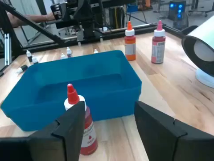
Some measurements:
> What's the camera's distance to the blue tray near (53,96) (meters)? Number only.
0.363
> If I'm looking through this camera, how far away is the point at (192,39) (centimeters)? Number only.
31.9
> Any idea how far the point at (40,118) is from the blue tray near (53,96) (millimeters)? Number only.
107
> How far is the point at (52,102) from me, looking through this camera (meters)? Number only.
0.239
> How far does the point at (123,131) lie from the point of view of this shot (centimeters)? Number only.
25.7
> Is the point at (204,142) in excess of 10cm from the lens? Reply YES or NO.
NO
